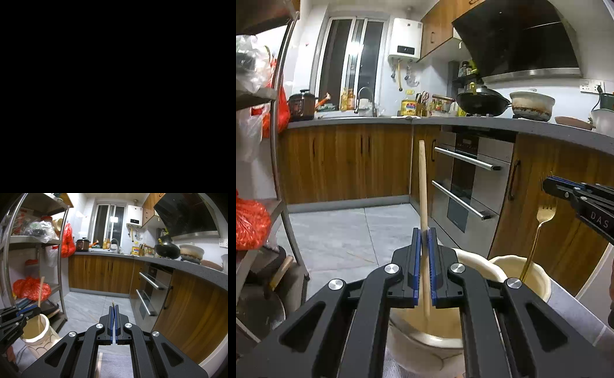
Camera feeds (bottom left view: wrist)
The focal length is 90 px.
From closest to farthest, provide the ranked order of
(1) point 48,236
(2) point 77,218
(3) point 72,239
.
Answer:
(1) point 48,236
(3) point 72,239
(2) point 77,218

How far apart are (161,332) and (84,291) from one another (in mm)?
1485

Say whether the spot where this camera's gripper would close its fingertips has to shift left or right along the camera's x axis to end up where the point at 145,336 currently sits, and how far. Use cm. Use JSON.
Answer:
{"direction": "right", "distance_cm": 2.8}

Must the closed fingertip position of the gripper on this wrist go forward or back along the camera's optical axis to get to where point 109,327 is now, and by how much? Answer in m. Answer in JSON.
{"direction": "back", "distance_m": 0.048}

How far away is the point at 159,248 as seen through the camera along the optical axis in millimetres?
817

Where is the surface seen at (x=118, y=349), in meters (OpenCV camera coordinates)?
(0.040, 0.585, 0.672)

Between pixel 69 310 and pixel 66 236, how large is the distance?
112.3 centimetres

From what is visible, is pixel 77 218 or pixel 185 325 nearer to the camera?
pixel 185 325

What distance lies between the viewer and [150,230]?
145.1cm

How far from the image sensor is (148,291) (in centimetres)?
76.2

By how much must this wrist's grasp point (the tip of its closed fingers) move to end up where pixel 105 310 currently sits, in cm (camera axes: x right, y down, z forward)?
(-12.7, 29.7, 112.6)

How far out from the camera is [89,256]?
1.394 m

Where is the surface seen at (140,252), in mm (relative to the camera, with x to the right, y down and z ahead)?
(521, -716, 1623)

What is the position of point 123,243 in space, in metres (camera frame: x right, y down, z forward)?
(0.213, -1.010, 1.812)

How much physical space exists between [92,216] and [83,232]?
519mm

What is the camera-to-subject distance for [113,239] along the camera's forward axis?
175.2 centimetres

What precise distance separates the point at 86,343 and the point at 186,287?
0.415m

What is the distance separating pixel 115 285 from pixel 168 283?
3.785 feet

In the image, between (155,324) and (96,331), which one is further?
(155,324)

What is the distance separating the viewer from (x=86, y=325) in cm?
91.3

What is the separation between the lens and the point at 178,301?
338mm

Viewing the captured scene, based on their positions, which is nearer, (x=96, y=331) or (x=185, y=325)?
(x=96, y=331)

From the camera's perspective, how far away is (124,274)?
1.493 meters

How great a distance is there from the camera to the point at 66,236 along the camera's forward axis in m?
1.036

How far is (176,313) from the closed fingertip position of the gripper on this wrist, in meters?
0.379

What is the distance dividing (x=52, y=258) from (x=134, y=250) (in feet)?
4.695

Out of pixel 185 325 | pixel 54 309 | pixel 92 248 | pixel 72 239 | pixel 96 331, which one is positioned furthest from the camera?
pixel 92 248
